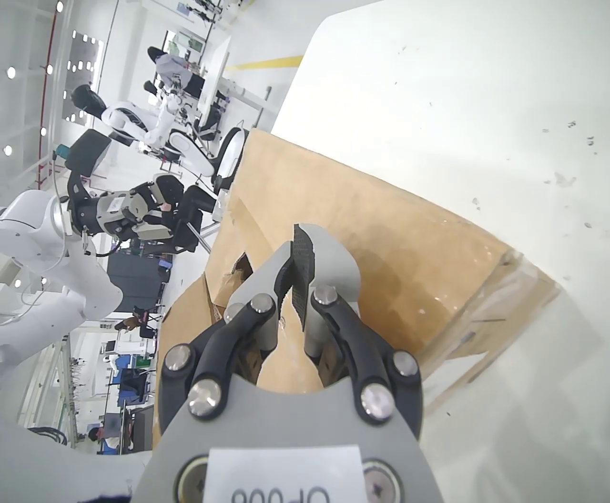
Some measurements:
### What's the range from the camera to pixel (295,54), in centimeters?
210.2

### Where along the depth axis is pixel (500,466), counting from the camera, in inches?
6.0

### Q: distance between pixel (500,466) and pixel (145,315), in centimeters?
614.3

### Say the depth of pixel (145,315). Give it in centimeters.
493.5

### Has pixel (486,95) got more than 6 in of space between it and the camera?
Yes.

